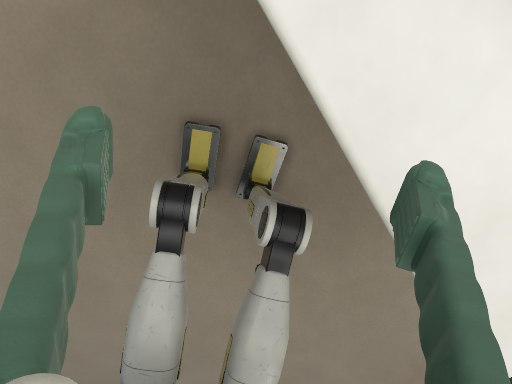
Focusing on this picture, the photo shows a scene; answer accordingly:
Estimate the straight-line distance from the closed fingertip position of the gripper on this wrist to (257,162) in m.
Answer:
1.075

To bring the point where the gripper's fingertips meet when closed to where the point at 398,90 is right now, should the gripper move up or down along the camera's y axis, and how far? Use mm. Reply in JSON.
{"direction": "up", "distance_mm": 89}

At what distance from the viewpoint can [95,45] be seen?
1103mm

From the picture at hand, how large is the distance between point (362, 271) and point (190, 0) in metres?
1.084

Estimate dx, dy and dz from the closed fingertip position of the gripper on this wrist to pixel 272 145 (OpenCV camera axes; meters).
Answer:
(0.048, -0.129, 1.058)

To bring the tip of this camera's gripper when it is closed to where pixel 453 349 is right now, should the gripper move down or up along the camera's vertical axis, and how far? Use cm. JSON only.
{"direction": "down", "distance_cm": 4.7}

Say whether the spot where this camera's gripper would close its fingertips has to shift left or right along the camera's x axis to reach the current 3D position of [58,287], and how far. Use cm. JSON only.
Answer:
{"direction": "left", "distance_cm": 4.5}

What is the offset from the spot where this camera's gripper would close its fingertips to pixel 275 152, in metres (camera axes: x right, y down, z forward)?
(0.057, -0.108, 1.066)

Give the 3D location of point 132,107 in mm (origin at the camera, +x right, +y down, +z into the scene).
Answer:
(-358, -245, 1198)

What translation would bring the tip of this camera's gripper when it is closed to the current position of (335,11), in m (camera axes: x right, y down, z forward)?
(0.069, -0.149, 0.189)

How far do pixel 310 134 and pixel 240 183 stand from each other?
0.266 m

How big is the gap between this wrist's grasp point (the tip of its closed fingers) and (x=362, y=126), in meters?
0.278

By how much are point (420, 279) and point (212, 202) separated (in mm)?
1258

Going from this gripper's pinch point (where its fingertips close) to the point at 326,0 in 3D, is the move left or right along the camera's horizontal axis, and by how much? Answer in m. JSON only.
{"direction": "right", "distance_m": 0.060}

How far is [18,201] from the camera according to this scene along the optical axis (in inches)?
54.41

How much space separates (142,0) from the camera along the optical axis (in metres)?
1.042

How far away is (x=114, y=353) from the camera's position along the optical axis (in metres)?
1.823

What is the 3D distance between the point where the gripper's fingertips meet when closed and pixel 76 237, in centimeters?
8.2

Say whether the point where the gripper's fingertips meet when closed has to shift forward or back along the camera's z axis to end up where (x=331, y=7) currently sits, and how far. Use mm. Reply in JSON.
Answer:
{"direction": "forward", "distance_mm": 188}

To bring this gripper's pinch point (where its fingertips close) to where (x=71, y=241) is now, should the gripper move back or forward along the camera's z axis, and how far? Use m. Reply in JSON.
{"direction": "back", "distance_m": 0.071}
